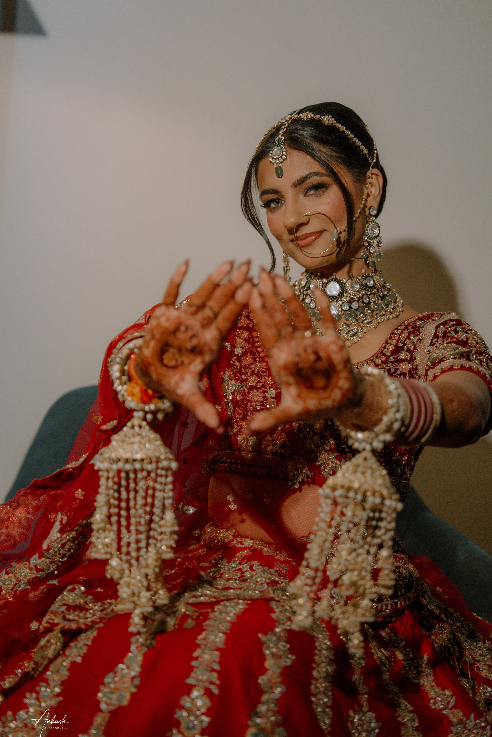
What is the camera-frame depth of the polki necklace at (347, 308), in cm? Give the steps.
Edge pixels: (305, 270), (352, 344)
Actual span across the line of sight ≈ 12.3 cm
Span in the image = √((352 - 305)² + (344 - 270)²) = 88 px
Focal length ≈ 1430 px
Distance = focal length · actual span / span in the image = 1430 · 12.3 / 88 = 199.9 cm
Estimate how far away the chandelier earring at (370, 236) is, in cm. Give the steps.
Edge pixels: (375, 208), (369, 267)
Actual span across the line of sight ≈ 8.1 cm
Span in the image = √((375 - 369)² + (267 - 208)²) = 59 px
Distance = focal length · actual span / span in the image = 1430 · 8.1 / 59 = 196.3 cm
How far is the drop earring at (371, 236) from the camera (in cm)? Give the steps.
Edge pixels: (375, 208), (369, 267)
Actual span across the line of sight ≈ 8.2 cm
Span in the image = √((375 - 369)² + (267 - 208)²) = 59 px
Distance = focal length · actual span / span in the image = 1430 · 8.2 / 59 = 198.7 cm
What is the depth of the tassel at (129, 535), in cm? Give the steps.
Edge pixels: (138, 411), (133, 632)
Actual span across the line of sight ≈ 23.8 cm
Span in the image = √((138 - 133)² + (632 - 411)²) = 221 px
Distance = focal length · actual span / span in the image = 1430 · 23.8 / 221 = 154.0 cm
